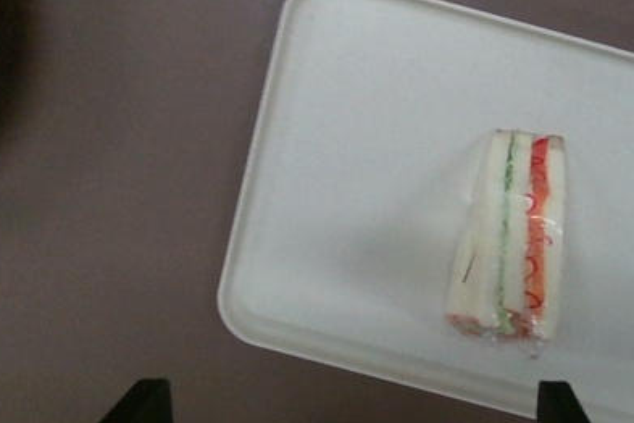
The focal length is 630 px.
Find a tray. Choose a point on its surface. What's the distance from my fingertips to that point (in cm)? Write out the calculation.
Where the fingertips would meet: pixel (359, 388), depth: about 16.3 cm
Tray: pixel (354, 146), depth: about 42.7 cm
Ahead = object depth - fingertip depth = 42.7 - 16.3 = 26.4 cm
Right of the fingertips: about -2.3 cm
Down from the fingertips: about -8.1 cm
Total distance = sqrt(ahead^2 + right^2 + down^2) = sqrt(26.4^2 + (-2.3)^2 + (-8.1)^2) = 27.7 cm
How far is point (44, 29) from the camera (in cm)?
42.6
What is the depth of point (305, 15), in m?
0.416
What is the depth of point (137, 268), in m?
0.448
